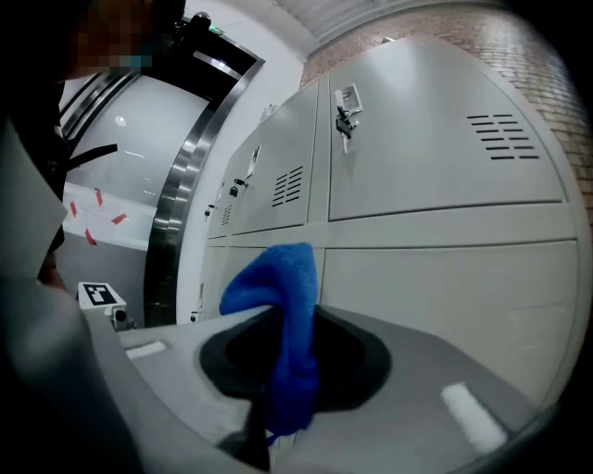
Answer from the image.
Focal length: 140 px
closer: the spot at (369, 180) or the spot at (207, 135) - the spot at (369, 180)
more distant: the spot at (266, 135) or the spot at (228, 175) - the spot at (228, 175)
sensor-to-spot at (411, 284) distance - 90 millimeters
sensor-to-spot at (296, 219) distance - 198 millimeters
